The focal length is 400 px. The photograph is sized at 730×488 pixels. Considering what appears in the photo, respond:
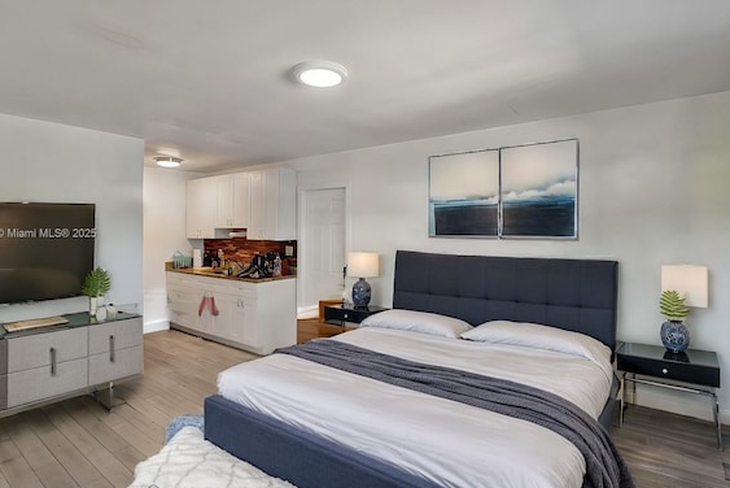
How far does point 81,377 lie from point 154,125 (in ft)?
7.22

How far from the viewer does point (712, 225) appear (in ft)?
9.77

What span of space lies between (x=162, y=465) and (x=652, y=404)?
3.46m

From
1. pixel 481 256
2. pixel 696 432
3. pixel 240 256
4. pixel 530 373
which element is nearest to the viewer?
pixel 530 373

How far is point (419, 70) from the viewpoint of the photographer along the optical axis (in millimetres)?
2410

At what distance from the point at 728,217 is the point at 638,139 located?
2.63 feet

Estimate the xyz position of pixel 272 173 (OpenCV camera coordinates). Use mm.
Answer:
(-1187, -910, 5124)

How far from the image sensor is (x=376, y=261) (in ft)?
14.0

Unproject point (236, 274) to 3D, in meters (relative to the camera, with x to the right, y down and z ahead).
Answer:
(-1.67, 0.39, 5.20)

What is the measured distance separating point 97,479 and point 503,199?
364 centimetres

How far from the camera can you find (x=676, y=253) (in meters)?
3.09

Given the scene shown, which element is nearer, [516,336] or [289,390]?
[289,390]

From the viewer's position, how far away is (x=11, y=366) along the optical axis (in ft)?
9.38

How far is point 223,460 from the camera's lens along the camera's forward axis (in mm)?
2109

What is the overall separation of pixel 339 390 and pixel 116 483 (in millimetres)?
1473

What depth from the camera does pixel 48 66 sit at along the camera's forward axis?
2.24 m

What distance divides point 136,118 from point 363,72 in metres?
2.11

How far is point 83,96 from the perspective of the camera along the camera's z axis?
274 cm

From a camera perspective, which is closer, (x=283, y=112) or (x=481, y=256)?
(x=283, y=112)

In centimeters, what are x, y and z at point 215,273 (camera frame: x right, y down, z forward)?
(-205, 40, 548)

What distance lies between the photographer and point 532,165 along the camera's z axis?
359 cm

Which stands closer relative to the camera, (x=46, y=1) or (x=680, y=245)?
(x=46, y=1)

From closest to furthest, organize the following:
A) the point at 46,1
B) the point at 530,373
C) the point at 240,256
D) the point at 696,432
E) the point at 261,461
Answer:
the point at 46,1
the point at 261,461
the point at 530,373
the point at 696,432
the point at 240,256
